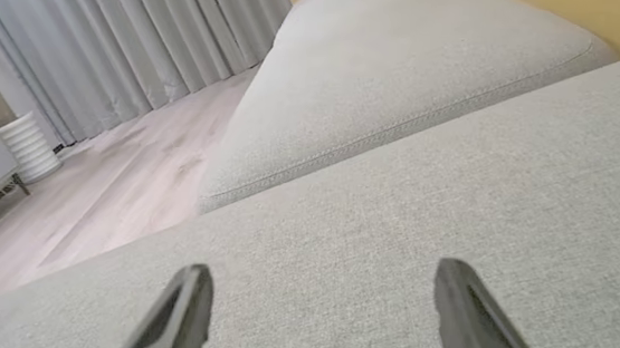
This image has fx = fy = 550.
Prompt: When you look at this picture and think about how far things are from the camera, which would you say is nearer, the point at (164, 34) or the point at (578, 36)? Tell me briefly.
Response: That's the point at (578, 36).

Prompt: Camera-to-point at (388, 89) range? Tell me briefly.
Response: Estimated at 0.71m.

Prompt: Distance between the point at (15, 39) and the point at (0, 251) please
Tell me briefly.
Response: Close to 2.20m.

